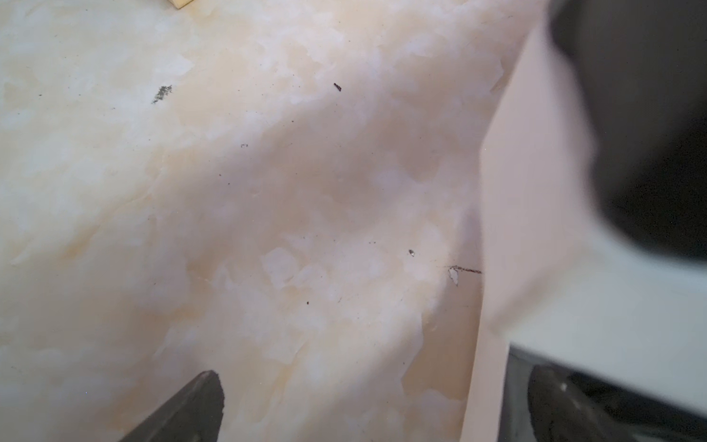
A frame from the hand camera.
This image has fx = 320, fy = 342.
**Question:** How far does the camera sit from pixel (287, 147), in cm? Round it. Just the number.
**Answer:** 17

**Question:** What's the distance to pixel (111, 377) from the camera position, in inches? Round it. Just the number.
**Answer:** 5

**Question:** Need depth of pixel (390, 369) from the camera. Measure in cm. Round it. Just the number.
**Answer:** 13

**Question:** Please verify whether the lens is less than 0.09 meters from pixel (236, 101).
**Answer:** no

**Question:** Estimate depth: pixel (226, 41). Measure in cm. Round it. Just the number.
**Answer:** 20

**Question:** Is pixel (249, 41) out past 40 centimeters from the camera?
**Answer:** no

